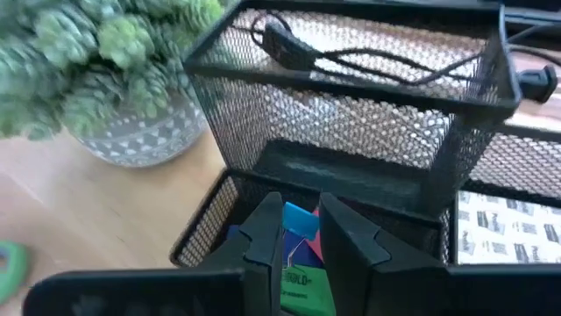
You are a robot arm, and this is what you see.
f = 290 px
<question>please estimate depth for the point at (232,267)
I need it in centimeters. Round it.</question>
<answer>Roughly 6 cm</answer>
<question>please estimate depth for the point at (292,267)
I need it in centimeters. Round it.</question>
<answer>Roughly 14 cm</answer>
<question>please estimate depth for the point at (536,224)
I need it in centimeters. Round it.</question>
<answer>Roughly 14 cm</answer>
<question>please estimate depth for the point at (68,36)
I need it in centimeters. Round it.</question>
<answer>Roughly 11 cm</answer>
